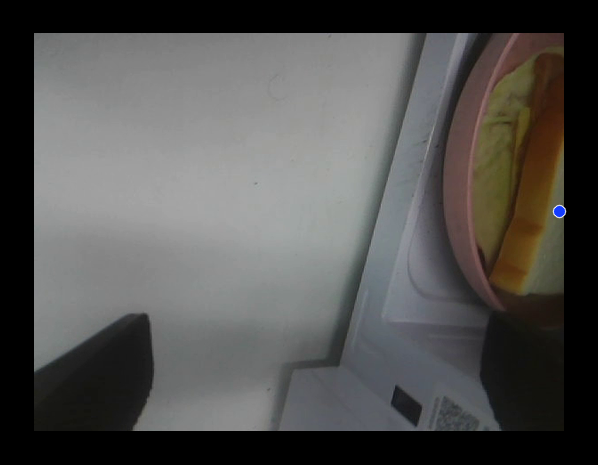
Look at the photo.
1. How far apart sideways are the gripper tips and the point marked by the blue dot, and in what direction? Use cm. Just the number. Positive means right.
+14.2
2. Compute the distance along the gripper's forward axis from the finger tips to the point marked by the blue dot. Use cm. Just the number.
14.2
